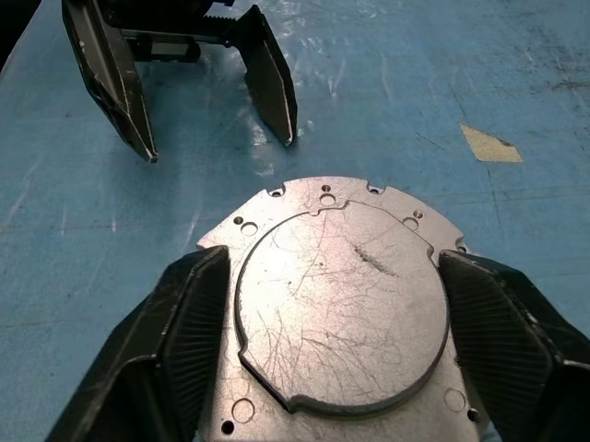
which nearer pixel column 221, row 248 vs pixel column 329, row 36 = Pixel column 221, row 248.
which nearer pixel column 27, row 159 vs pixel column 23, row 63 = Pixel column 27, row 159.
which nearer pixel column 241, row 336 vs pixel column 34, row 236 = Pixel column 241, row 336.
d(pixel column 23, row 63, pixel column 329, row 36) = 19.1 cm.
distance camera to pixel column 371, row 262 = 9.6 cm.
